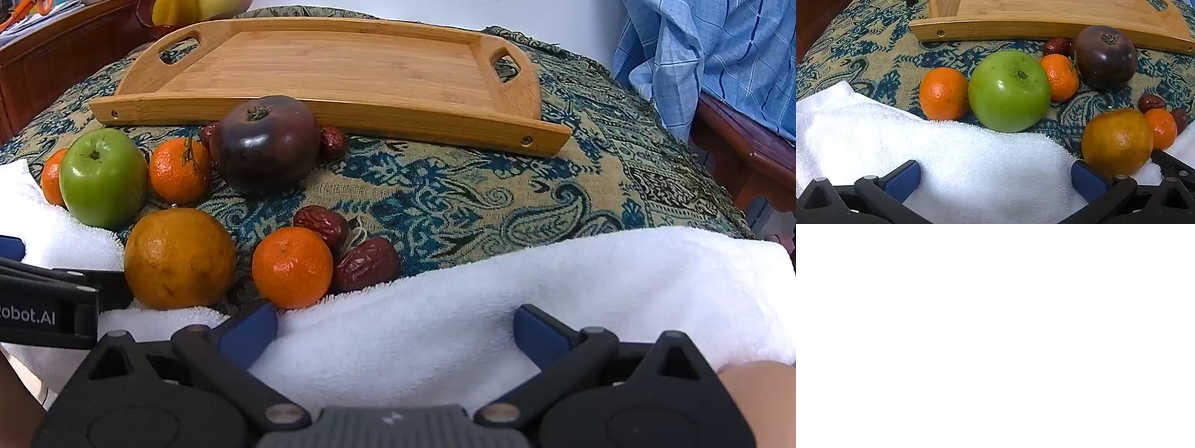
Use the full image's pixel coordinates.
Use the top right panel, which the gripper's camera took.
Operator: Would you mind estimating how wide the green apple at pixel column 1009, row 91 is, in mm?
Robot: About 56 mm, judging by the image.
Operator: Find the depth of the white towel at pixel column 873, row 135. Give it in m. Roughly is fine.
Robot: The white towel at pixel column 873, row 135 sits about 0.15 m away.
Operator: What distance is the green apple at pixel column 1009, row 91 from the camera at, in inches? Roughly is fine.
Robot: Close to 6 in.
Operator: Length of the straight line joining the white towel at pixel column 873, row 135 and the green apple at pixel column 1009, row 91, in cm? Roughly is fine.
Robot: roughly 10 cm
